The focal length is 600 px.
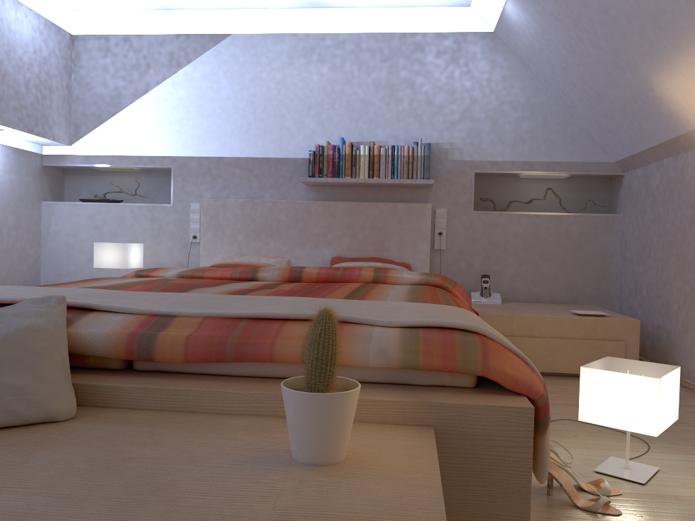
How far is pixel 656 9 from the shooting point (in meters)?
2.53

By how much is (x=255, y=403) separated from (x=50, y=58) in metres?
3.90

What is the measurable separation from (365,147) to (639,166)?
1.78 m

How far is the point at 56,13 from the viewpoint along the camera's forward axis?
4303 mm

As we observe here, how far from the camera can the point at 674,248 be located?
332cm

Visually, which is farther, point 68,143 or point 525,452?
point 68,143

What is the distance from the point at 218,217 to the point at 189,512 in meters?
3.61

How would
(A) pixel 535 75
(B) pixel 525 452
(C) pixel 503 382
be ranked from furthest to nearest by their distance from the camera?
(A) pixel 535 75
(C) pixel 503 382
(B) pixel 525 452

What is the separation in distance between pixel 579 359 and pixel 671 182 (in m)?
1.13

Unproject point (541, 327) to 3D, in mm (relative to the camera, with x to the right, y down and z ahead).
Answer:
(1066, 370, 3298)

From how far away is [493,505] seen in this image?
4.18ft

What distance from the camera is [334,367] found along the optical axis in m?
1.05

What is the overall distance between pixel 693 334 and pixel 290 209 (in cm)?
259

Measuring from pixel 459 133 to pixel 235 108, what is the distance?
162 centimetres

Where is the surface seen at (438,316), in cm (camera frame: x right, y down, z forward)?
(24, 15, 157)

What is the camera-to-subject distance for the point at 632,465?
1925 mm

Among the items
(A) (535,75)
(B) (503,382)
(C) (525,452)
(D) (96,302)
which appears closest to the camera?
(C) (525,452)

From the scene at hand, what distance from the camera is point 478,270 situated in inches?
167

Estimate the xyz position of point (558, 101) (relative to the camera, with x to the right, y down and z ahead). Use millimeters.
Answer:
(1460, -1099, 4155)

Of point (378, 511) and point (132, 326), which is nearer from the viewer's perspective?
point (378, 511)

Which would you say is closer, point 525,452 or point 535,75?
point 525,452

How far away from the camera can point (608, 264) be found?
4.16 meters

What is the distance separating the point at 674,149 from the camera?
3.30 meters
